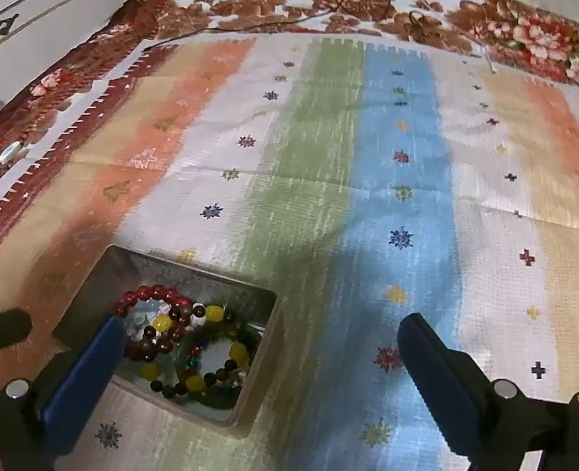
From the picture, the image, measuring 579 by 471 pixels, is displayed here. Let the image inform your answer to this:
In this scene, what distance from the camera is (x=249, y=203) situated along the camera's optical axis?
34.6cm

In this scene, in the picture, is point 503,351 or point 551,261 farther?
point 551,261

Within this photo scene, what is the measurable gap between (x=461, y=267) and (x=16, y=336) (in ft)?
1.078

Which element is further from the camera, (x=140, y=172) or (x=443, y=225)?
(x=140, y=172)

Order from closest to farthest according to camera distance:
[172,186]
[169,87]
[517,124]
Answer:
[172,186] < [517,124] < [169,87]

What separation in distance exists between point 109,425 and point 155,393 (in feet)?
0.169

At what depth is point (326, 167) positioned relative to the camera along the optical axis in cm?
37.4

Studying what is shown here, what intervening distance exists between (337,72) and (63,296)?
19.80 inches

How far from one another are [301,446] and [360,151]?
0.313 metres

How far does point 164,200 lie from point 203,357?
185 millimetres

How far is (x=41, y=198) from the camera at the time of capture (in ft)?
1.224

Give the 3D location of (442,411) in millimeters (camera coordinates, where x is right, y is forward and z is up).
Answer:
(44, 80, -50)

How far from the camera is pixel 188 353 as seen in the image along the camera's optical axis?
247 millimetres

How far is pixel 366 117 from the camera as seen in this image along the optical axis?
1.396ft

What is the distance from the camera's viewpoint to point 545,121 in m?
0.420

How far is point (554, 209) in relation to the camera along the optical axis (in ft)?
1.026

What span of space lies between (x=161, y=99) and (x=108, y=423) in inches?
18.77

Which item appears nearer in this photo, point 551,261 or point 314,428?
point 314,428

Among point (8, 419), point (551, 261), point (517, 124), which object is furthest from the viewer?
point (517, 124)

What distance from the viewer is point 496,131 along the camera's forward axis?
1.311 ft

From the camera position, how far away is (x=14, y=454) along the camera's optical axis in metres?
0.041

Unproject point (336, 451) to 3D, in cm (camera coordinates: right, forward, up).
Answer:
(3.4, 19.5, -14.5)

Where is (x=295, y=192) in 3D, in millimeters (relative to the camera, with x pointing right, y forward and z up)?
(7, 352, 44)
